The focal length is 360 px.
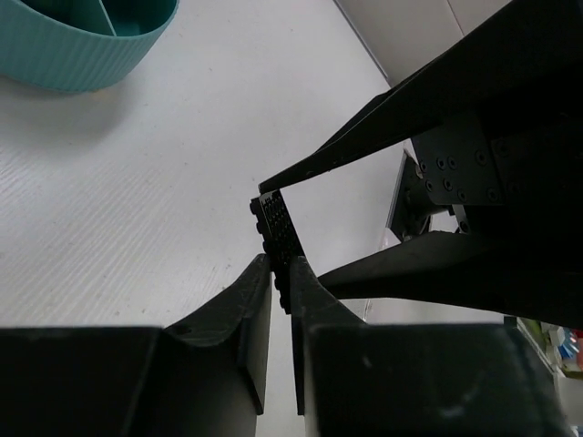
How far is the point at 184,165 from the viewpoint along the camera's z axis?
0.344 m

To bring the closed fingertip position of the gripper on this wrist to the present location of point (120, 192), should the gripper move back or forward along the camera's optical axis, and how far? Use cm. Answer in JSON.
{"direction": "forward", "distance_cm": 14.5}

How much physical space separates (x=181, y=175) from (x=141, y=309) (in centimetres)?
12.8

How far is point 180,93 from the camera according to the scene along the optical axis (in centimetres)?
36.0

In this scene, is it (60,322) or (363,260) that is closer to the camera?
(363,260)

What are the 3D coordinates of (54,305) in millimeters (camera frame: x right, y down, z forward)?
(-166, 57, 245)

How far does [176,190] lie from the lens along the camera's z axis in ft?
1.087

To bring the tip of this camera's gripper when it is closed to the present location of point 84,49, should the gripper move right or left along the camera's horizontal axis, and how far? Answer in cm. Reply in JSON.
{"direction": "left", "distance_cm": 12.5}

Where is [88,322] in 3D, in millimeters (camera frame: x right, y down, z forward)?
(-149, 72, 257)

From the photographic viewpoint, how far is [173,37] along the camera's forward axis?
370 millimetres

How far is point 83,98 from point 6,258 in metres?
0.139

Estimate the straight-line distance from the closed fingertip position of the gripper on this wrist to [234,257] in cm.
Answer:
21.8

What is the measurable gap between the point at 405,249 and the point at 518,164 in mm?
56

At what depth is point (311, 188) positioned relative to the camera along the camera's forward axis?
47.2 centimetres

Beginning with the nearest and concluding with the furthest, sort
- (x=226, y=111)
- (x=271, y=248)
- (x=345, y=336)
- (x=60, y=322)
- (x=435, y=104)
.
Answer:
(x=345, y=336), (x=435, y=104), (x=271, y=248), (x=60, y=322), (x=226, y=111)

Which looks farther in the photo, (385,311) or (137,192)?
(385,311)

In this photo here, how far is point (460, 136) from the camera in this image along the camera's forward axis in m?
0.141

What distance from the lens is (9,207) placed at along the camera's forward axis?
0.240 m

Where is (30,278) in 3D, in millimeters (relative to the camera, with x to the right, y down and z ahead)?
(-178, 37, 239)

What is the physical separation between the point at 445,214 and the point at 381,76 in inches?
12.21

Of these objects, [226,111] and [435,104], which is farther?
[226,111]

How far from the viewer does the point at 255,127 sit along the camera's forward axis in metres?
0.425

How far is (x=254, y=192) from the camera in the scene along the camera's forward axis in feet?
1.310

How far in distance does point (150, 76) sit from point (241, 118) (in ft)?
0.352

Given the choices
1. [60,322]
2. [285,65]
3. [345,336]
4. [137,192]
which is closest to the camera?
[345,336]

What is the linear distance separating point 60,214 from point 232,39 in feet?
0.963

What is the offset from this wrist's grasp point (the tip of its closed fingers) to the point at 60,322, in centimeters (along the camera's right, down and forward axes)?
(-15.6, 5.3, 9.5)
